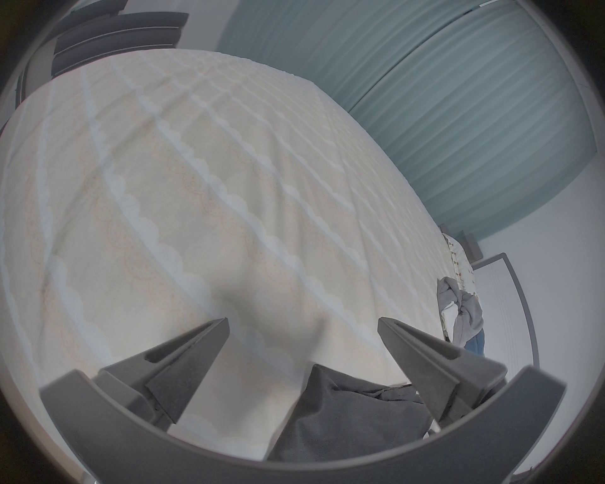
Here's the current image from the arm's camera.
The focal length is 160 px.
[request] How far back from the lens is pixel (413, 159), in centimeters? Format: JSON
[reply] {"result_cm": 106.4}
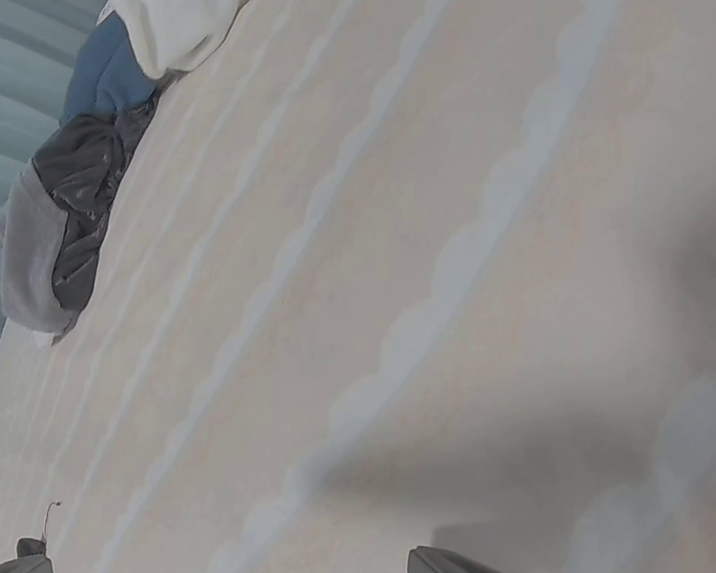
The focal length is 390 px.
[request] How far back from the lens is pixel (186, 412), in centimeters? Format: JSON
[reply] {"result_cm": 18.1}
